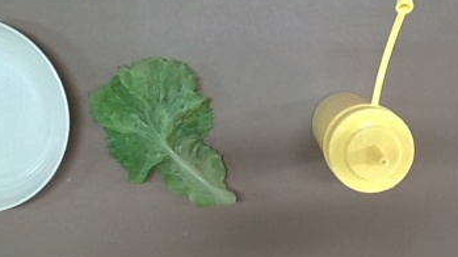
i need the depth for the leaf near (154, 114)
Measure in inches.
Looks like 20.0 inches.
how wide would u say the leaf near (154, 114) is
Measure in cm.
Roughly 10.8 centimetres.
